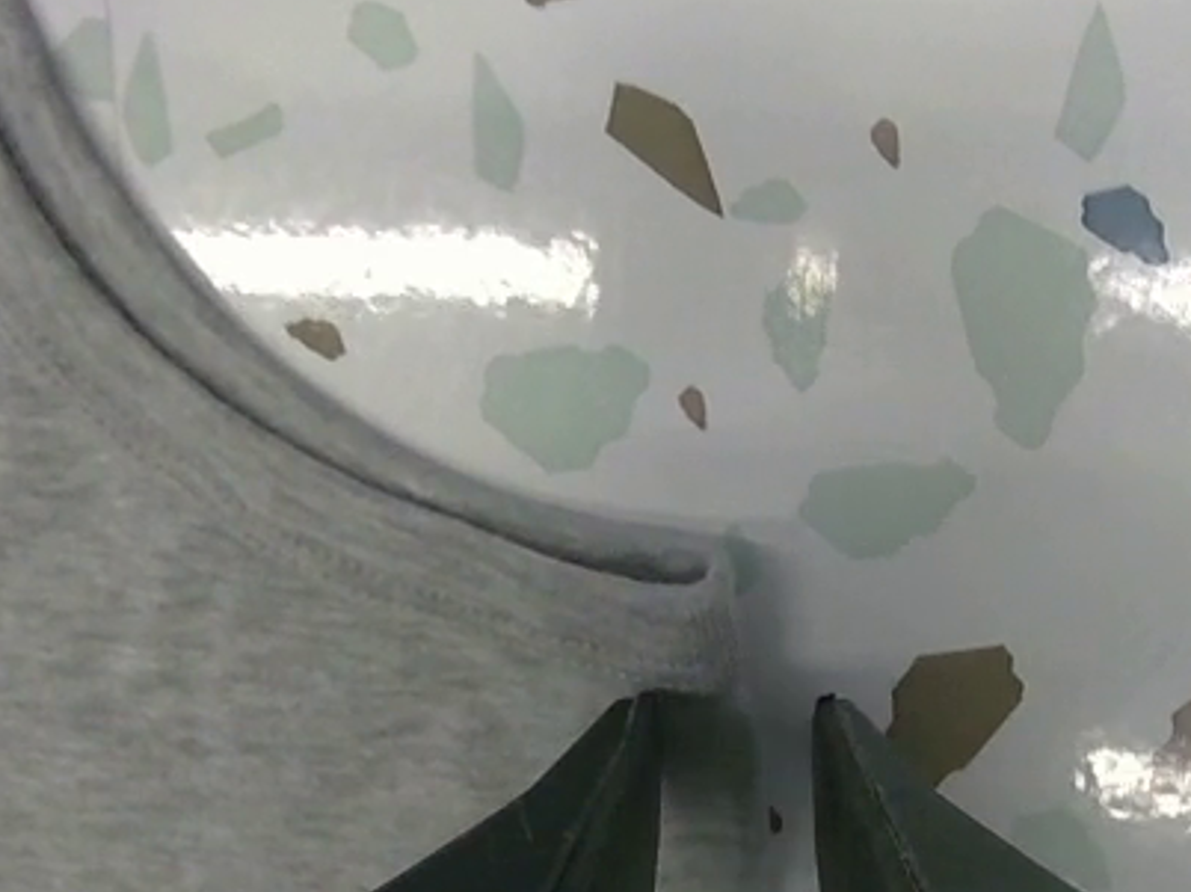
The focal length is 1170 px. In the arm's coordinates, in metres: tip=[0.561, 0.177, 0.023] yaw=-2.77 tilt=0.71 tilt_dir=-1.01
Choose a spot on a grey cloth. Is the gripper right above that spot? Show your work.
Grey cloth: pixel (137, 635)
Spot straight below the gripper: (737, 720)
Offset right in the picture ~ -0.086 m
Offset up in the picture ~ 0.009 m
Picture right, in the arm's axes = (cos(yaw), sin(yaw)) = (cos(-2.77), sin(-2.77)) = (-0.932, -0.363)
Picture up, in the arm's axes = (-sin(yaw), cos(yaw)) = (0.363, -0.932)
Move = offset right * picture right + offset up * picture up = -0.086 * (-0.932, -0.363) + 0.009 * (0.363, -0.932) = (0.083, 0.023) m
New position = tip + move = (0.561, 0.177) + (0.083, 0.023) = (0.644, 0.200) m
Length of the move = sqrt(0.083**2 + 0.023**2) = 0.086 m
Lined up (within 0.02 m)? 0.086 >= 0.02, so no
